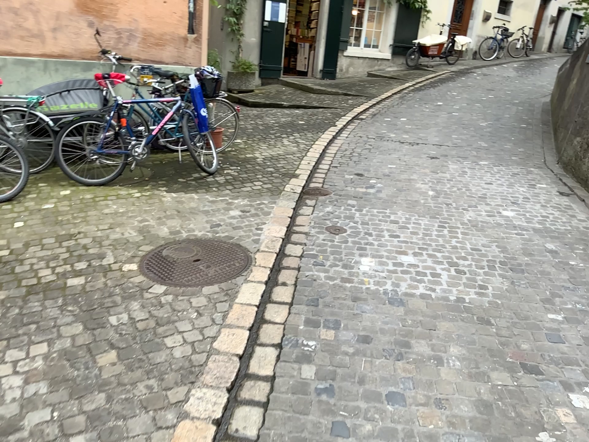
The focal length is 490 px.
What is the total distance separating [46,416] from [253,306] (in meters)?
1.15

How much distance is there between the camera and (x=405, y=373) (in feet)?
7.72

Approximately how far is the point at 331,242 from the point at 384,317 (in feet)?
3.49

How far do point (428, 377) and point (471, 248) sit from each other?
1.69 metres

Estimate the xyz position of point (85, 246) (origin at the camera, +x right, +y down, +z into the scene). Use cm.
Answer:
(-144, 18, 344)

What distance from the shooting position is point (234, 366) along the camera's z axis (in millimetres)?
2283

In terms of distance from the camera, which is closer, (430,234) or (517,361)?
(517,361)

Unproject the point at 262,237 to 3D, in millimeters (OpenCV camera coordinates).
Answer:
(-205, 119, 3668)

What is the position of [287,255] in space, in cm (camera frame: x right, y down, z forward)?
(-1, 24, 349)

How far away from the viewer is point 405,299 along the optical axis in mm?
3006

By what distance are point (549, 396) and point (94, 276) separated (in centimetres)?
258

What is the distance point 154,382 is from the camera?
7.05 ft

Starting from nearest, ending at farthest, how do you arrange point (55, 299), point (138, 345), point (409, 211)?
point (138, 345)
point (55, 299)
point (409, 211)

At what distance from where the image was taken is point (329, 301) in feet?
9.64

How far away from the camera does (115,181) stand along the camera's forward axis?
15.7 feet

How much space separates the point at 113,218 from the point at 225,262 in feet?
4.04

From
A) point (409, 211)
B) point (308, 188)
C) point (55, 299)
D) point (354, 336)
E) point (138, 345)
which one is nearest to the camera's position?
point (138, 345)

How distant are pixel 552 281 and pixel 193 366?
2484 mm

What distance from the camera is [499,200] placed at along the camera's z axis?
487cm

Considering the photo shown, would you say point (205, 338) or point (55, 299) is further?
point (55, 299)

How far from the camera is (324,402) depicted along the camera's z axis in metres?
2.13

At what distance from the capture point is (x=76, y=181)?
473cm

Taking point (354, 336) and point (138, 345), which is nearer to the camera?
point (138, 345)
